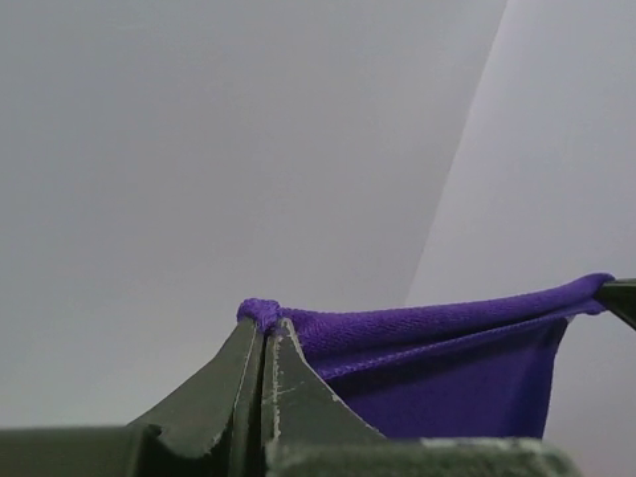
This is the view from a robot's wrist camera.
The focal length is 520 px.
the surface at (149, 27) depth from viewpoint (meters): 0.555
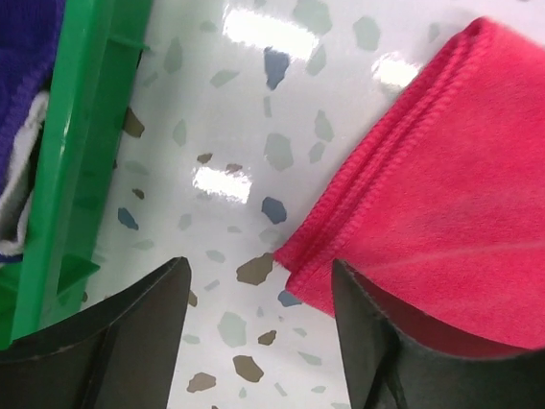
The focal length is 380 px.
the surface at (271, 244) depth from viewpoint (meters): 0.206
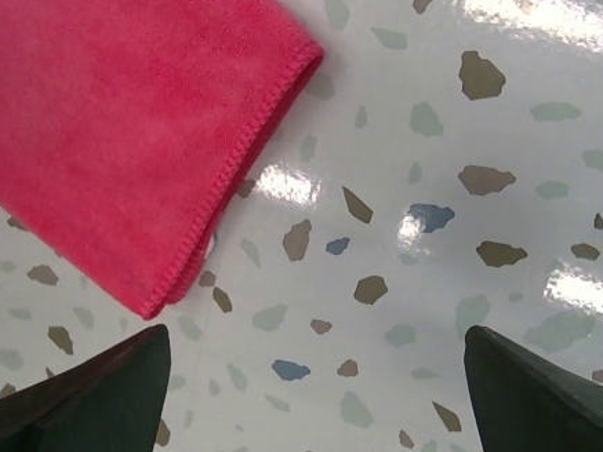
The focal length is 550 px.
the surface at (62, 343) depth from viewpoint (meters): 0.312
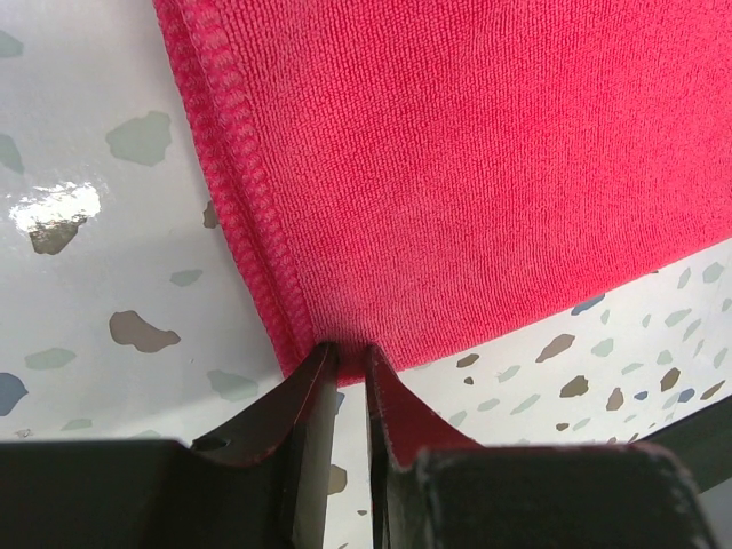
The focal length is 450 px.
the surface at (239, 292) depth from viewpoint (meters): 0.133
